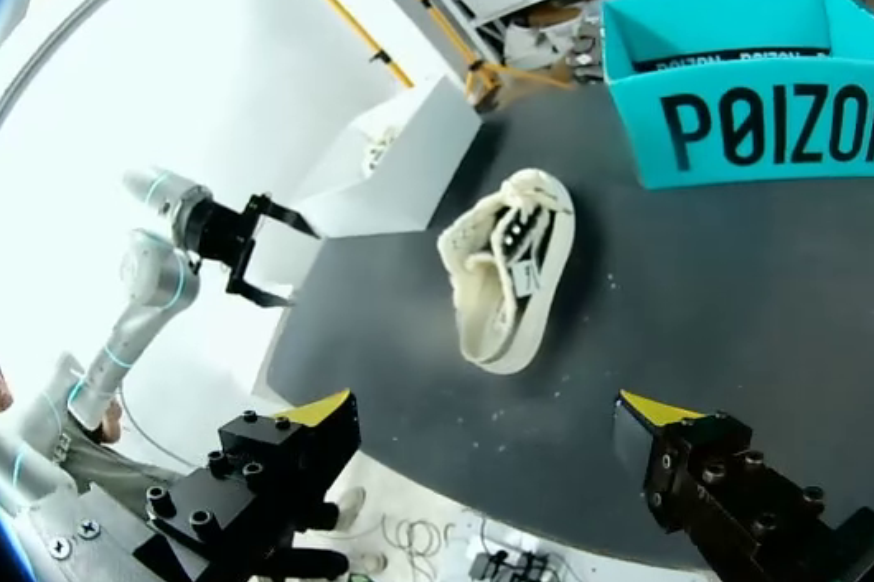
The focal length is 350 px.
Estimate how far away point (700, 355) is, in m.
0.264
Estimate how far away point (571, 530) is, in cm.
24.4
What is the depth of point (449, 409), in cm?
38.1
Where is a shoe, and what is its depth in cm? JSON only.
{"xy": [507, 266], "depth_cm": 33.8}
